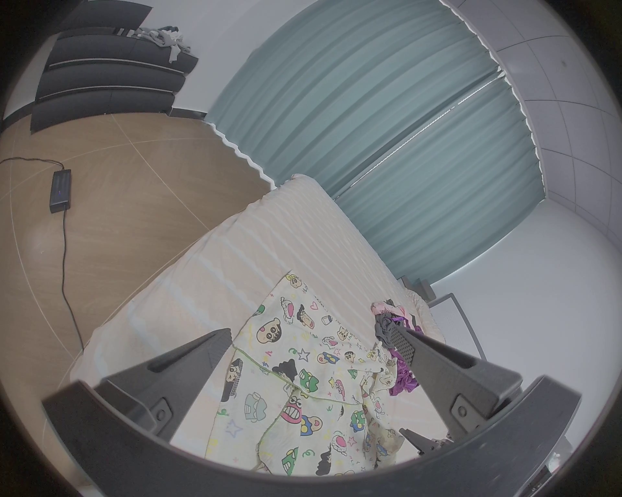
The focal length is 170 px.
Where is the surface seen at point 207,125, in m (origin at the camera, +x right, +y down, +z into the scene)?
(-1.113, -1.326, 1.385)

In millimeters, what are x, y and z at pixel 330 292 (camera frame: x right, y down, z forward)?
(65, 140, 523)

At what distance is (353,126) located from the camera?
1265mm

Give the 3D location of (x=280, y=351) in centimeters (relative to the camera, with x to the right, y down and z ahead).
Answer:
(-5.2, 18.3, 26.4)

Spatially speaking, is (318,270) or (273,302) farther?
(318,270)

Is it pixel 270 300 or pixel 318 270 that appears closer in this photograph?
pixel 270 300

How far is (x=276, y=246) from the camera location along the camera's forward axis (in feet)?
1.480

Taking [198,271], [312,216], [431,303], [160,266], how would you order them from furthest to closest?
[431,303], [312,216], [160,266], [198,271]

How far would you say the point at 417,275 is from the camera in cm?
195.6

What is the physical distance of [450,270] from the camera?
5.951 ft

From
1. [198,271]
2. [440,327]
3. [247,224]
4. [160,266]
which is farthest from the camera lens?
[440,327]

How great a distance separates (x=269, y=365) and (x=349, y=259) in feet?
2.114

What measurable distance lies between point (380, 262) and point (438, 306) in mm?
1125

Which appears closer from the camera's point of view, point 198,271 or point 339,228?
point 198,271

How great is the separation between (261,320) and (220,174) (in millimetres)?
1253

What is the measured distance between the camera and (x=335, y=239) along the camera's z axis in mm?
835

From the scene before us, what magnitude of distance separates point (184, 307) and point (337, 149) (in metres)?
1.616

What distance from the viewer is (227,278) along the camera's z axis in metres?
0.287

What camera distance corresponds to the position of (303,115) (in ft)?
4.237

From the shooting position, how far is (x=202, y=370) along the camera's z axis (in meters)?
0.060

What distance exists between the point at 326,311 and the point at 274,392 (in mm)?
253

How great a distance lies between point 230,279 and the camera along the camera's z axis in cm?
29.1

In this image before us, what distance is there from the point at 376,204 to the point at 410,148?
626 mm
